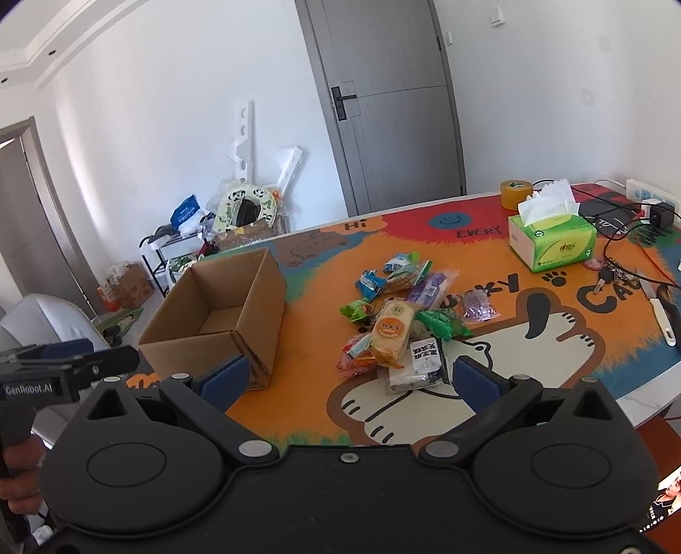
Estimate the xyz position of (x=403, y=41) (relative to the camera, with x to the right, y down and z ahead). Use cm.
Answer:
(33.9, -153.0, 158.2)

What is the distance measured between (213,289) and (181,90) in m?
1.970

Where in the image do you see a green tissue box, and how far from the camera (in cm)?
(553, 243), 40.4 cm

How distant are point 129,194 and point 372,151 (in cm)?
191.0

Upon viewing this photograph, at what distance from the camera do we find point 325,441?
295 millimetres

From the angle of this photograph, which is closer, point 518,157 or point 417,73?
point 518,157

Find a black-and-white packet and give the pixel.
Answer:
(421, 362)

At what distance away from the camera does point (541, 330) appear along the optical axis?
34.3 cm

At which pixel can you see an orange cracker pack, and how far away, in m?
(392, 328), 0.341 m

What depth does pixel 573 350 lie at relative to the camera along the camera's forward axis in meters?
0.302

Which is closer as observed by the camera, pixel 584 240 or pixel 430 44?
pixel 584 240

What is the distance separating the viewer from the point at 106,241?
221.6 cm

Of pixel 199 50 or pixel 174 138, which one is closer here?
pixel 199 50

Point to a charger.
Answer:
(656, 215)

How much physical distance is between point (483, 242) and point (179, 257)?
206.4 cm

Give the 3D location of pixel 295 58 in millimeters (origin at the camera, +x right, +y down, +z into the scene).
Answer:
(-346, -1408, 1627)

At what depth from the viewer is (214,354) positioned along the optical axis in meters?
0.329

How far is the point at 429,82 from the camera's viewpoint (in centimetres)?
173.7

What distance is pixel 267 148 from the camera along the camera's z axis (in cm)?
193.1

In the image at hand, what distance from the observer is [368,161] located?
2019 millimetres

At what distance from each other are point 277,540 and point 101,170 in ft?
9.483

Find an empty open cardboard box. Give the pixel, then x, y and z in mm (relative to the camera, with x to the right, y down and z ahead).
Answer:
(221, 315), at (-220, 58, 515)
